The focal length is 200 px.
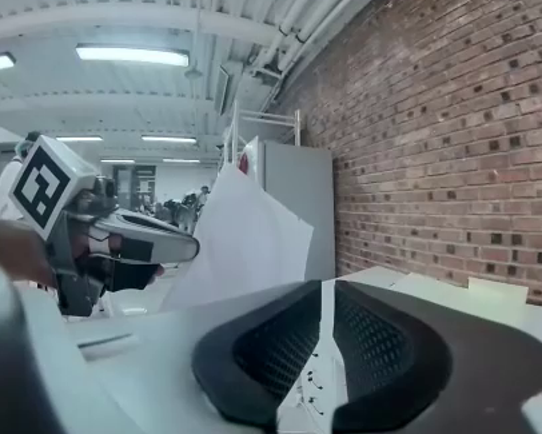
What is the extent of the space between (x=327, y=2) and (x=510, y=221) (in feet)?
5.37

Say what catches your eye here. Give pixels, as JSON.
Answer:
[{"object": "sheet", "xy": [243, 239]}]

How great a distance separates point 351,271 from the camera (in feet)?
4.27

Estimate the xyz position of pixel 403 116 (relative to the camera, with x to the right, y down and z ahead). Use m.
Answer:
(0.647, -0.499, 0.776)

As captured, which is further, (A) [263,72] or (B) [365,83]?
(A) [263,72]

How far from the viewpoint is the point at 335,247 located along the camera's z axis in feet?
4.76

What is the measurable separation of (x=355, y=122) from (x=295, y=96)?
3.768 feet

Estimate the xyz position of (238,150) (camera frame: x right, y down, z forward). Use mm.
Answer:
(-298, -568, 1723)

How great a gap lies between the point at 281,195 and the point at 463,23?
130.8cm

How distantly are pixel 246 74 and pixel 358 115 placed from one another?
1.60 metres

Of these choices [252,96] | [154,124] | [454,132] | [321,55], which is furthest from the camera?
[154,124]

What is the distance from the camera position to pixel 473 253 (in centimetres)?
53.4

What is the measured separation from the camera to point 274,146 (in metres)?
1.16

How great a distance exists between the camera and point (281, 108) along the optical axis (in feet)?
7.96

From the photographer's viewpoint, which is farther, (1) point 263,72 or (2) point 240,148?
(1) point 263,72

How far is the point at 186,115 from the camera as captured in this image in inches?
140.61

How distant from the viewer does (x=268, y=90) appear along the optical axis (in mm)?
2292

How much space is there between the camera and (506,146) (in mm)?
359
